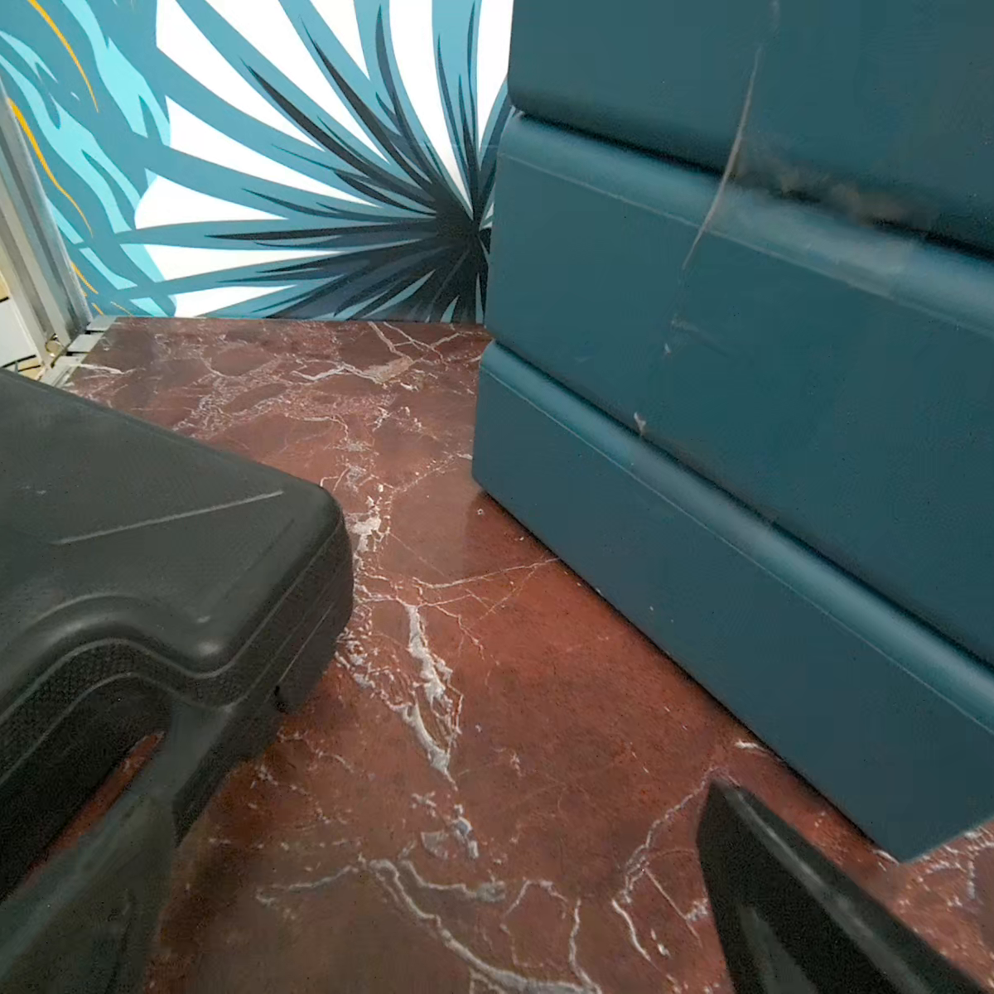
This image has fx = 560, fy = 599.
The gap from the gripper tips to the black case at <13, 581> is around 13.5 centimeters.
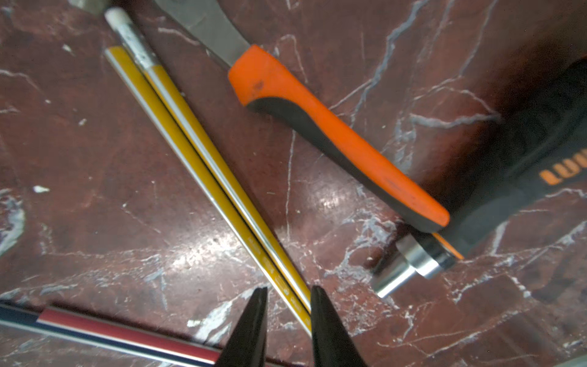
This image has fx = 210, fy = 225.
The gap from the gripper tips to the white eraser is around 12.4 centimeters.
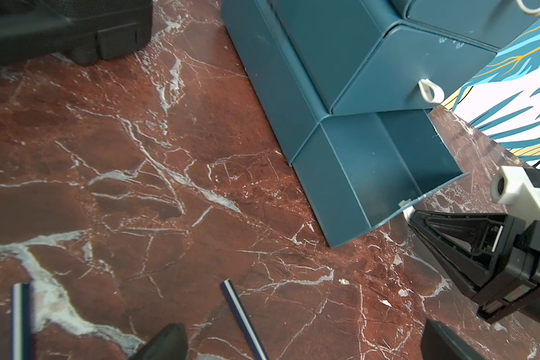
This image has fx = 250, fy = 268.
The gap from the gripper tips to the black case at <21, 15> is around 23.7 centimeters.
